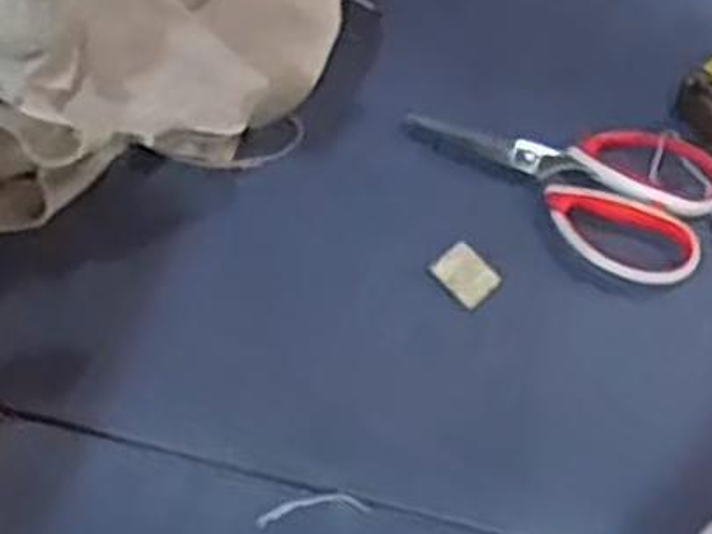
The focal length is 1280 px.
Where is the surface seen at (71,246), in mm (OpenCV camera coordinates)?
(-166, -12, 764)

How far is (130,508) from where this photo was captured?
0.711 metres

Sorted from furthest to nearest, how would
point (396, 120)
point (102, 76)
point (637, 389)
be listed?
1. point (396, 120)
2. point (637, 389)
3. point (102, 76)

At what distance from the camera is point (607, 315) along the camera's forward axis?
0.714 m

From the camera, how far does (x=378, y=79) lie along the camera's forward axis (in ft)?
2.608

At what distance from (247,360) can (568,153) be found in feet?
0.733

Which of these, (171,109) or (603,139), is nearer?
(171,109)

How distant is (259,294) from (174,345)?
56 mm

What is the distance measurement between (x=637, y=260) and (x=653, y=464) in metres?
0.116

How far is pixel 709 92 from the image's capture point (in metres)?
0.721

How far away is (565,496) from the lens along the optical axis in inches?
27.19

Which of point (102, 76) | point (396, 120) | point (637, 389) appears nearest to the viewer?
point (102, 76)

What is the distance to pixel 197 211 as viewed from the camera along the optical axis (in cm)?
77.3

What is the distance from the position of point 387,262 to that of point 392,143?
0.077m

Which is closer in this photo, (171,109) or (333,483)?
(171,109)

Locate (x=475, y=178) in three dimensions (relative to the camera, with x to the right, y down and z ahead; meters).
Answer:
(0.071, -0.053, 0.754)

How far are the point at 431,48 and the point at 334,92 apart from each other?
75mm

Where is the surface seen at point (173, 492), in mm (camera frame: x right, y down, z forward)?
(-100, 124, 713)

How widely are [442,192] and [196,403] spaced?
0.188 meters

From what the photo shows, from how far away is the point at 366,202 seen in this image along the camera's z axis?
30.07 inches

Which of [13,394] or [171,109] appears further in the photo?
[13,394]

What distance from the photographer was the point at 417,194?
758mm

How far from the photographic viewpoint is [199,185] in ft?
2.554
